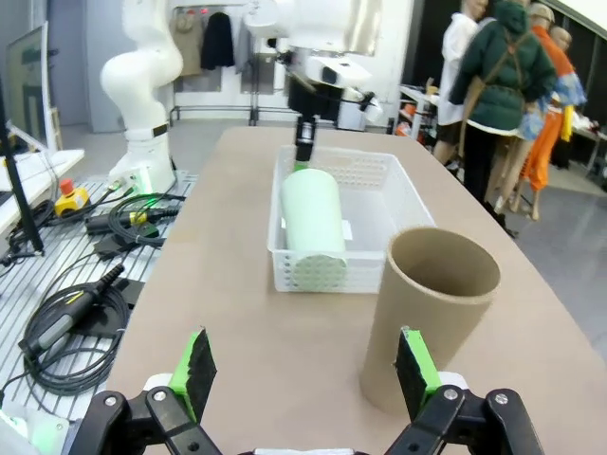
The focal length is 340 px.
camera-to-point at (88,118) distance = 3.57 m.
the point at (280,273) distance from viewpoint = 0.39 m.
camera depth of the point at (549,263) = 1.91 m.
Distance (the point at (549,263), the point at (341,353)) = 2.24 m.
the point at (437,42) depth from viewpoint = 3.33 m.
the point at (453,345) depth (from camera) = 0.22 m.
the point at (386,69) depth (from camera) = 3.52 m.
